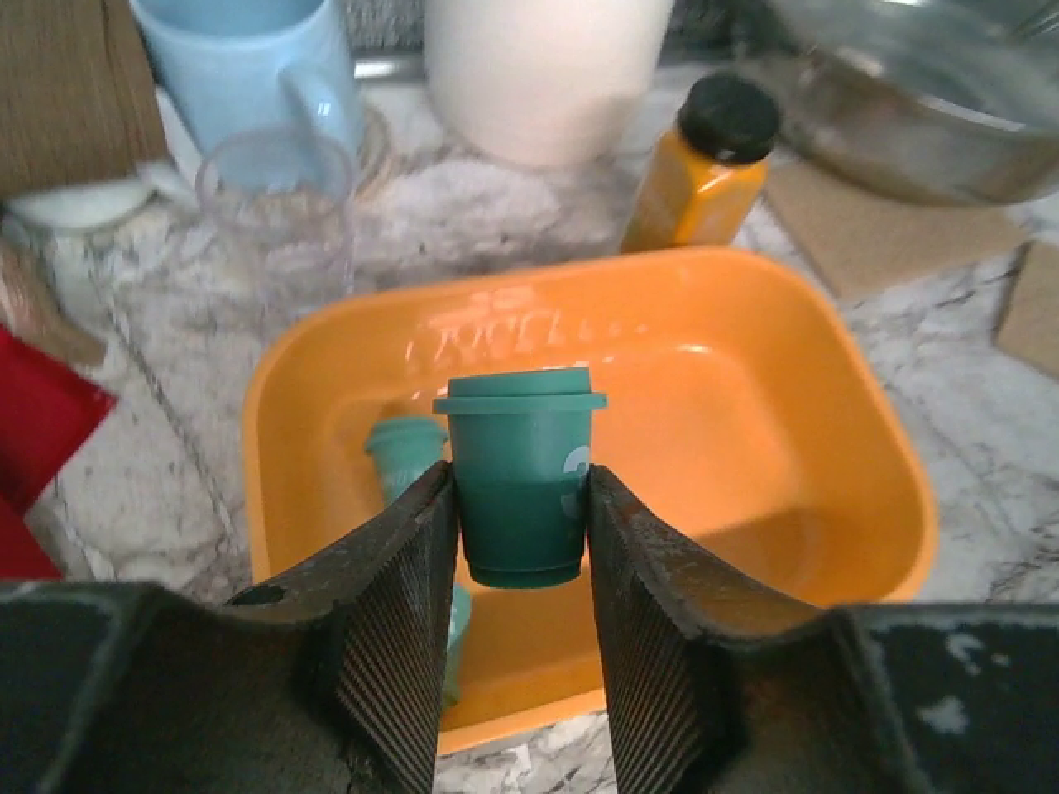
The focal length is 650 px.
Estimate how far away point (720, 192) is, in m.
0.287
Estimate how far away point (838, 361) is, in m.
0.276
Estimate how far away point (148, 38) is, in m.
0.279
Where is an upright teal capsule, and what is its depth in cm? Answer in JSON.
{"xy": [515, 480], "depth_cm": 12.6}
